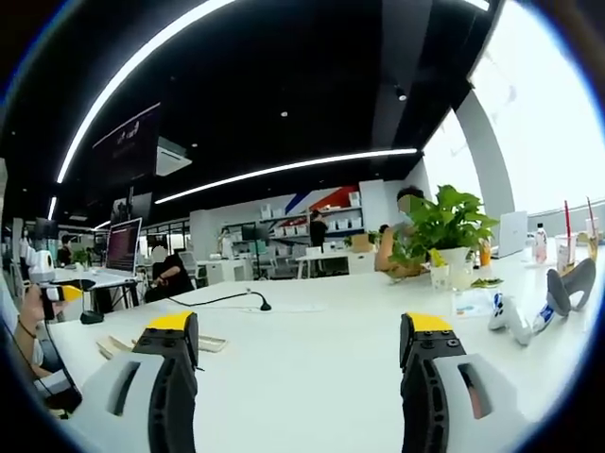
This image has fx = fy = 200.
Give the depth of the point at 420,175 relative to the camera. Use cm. 381.7 cm.
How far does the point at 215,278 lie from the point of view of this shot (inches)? 131.1 in.
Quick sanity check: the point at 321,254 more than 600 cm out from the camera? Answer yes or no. No.
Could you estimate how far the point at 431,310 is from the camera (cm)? 38.9 cm.
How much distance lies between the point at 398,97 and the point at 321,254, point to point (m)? 2.656 m.
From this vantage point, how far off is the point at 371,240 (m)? 3.012 m.
